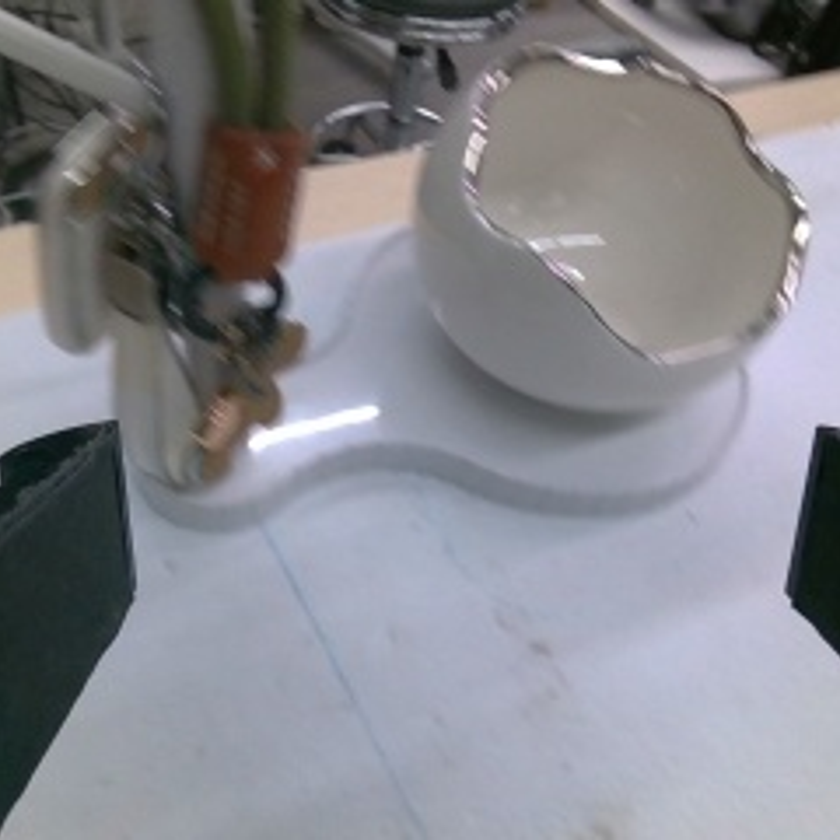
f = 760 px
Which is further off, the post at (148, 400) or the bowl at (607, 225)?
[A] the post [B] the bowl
[B] the bowl
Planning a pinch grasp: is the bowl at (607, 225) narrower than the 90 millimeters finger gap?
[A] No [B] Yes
[A] No
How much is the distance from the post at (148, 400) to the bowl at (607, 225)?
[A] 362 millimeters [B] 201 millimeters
[B] 201 millimeters
